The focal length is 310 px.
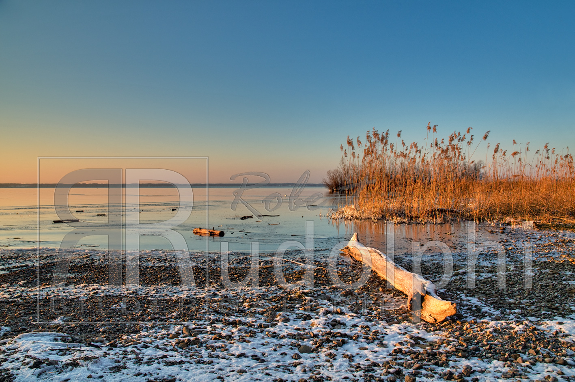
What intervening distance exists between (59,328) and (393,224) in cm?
896

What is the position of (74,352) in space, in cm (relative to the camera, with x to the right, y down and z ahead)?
(-160, 121, 231)

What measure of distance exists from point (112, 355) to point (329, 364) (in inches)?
64.3

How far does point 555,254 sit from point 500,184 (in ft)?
19.4

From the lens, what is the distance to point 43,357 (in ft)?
7.14

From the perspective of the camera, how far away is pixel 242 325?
2.93 metres

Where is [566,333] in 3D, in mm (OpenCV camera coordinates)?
(2401, 1223, 2648)

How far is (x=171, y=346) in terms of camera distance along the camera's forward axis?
2.51 metres

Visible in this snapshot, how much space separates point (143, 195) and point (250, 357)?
31.2 metres

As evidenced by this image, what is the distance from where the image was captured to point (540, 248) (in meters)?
5.98

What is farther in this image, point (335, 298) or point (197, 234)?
point (197, 234)

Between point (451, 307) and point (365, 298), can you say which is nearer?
point (451, 307)

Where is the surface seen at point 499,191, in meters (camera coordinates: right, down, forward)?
(7.22, 0.01, 10.46)

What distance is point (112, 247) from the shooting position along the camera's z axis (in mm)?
6758

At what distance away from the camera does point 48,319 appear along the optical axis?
3053mm

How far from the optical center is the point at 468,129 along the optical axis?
397 inches

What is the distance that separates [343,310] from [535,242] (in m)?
5.78

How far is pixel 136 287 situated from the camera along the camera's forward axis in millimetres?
4078

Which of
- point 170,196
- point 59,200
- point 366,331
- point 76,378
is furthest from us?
point 170,196

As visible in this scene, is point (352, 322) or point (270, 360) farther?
point (352, 322)

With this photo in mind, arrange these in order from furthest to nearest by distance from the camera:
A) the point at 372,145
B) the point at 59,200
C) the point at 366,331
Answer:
the point at 59,200
the point at 372,145
the point at 366,331

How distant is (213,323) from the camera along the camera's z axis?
2.96 m

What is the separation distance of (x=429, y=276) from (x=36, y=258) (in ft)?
22.1
